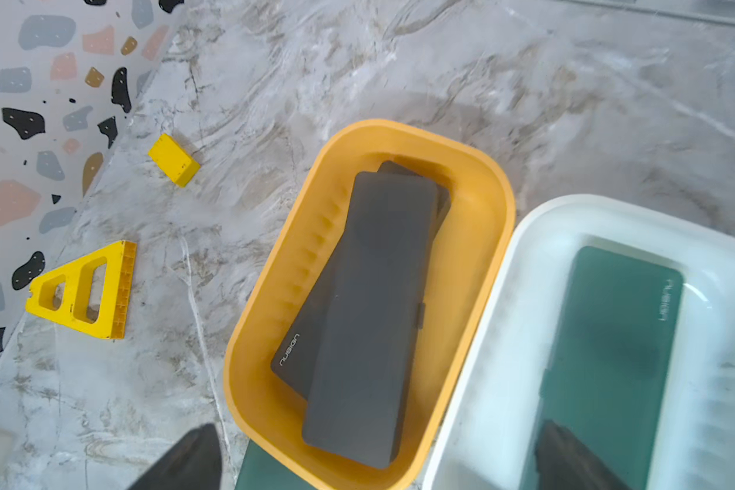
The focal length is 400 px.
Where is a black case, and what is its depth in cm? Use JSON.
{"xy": [358, 392], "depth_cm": 28.3}
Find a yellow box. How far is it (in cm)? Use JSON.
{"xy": [174, 160], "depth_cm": 44.1}
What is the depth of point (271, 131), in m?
0.44
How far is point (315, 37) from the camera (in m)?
0.46
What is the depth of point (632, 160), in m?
0.33
